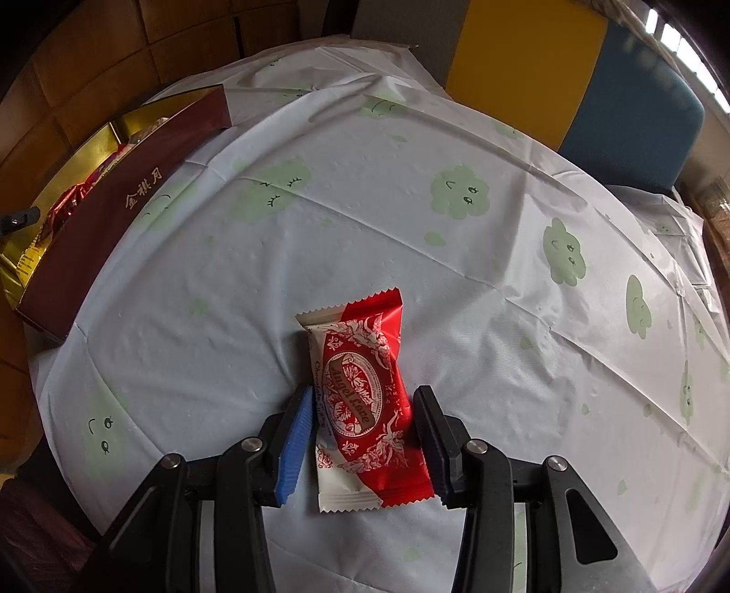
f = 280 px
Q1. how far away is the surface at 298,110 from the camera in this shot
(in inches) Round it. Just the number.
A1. 9

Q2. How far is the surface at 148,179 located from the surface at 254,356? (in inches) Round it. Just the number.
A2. 7

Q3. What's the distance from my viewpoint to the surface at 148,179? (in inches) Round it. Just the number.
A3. 6

